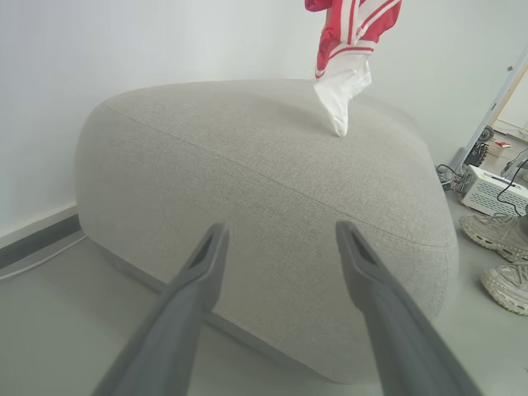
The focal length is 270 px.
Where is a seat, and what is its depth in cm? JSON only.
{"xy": [264, 175], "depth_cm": 30.7}
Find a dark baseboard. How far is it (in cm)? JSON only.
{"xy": [0, 259], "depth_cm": 45.7}
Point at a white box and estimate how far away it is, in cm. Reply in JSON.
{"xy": [492, 189], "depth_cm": 122.6}
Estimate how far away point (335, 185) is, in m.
0.30
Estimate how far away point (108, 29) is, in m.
0.46
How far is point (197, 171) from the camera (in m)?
0.32
